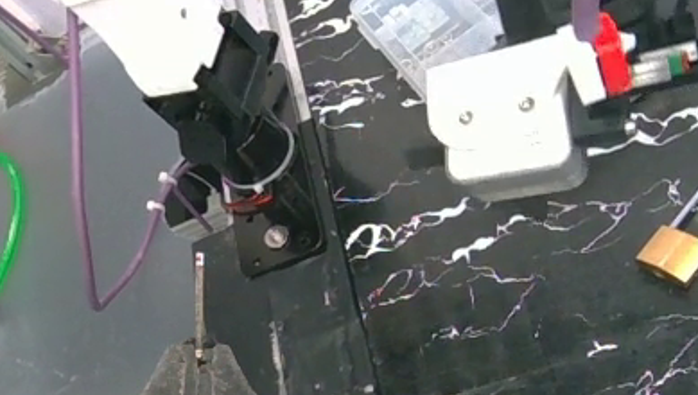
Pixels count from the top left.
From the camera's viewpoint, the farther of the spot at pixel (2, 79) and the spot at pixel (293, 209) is the spot at pixel (2, 79).
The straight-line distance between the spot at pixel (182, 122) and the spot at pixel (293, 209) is 11.9 centimeters.
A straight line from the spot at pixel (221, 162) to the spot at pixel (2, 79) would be 47.0 centimeters long.
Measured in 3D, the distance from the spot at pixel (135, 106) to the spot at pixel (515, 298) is 42.8 centimeters.
